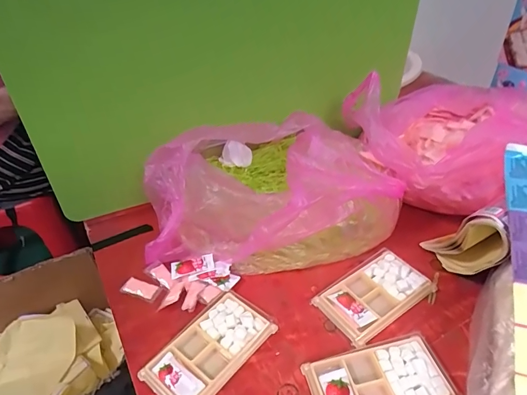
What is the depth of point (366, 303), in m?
0.47
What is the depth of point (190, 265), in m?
0.51
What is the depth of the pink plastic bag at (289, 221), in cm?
54.3
